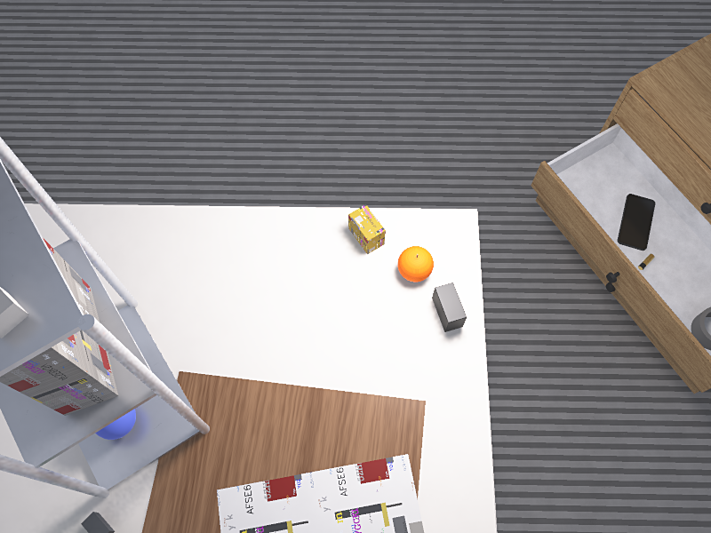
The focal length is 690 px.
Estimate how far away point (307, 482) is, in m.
1.053
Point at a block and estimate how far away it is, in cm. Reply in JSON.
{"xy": [96, 524], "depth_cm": 101.0}
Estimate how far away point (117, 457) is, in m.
1.062
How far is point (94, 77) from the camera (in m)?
2.530
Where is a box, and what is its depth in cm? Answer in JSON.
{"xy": [366, 229], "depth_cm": 116.6}
